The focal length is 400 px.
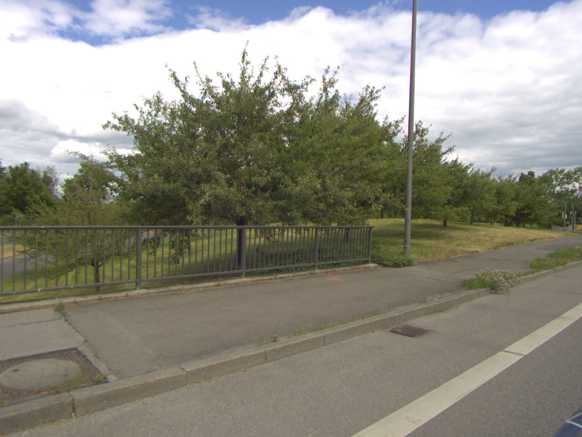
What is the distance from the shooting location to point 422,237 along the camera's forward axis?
24.5m

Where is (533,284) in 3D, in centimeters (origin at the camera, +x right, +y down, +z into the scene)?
(581, 153, 1030)

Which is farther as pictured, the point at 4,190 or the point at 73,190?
the point at 4,190

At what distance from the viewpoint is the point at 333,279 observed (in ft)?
28.4

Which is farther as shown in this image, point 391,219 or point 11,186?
point 11,186

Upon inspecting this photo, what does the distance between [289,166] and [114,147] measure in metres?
4.86

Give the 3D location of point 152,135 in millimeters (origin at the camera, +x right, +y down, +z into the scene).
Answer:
(-4398, -2532, 12466)

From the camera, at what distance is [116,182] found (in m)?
10.9

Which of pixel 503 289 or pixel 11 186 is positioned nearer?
pixel 503 289

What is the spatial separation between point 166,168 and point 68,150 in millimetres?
3264

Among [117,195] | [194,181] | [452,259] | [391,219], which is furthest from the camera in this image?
[391,219]

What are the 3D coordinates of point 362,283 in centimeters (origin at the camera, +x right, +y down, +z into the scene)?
(147, 130, 854)

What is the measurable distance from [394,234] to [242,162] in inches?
640

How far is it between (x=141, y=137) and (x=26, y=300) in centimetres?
1931

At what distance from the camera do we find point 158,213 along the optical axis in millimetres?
12819

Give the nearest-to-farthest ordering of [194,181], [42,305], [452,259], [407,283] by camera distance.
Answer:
[407,283], [194,181], [452,259], [42,305]

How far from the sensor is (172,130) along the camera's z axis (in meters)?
10.3

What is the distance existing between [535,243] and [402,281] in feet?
68.2

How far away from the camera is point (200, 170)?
9.70m

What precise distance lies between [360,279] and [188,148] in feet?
20.1

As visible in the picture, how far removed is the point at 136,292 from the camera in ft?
56.7

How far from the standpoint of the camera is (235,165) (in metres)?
12.1

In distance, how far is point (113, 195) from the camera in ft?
35.1
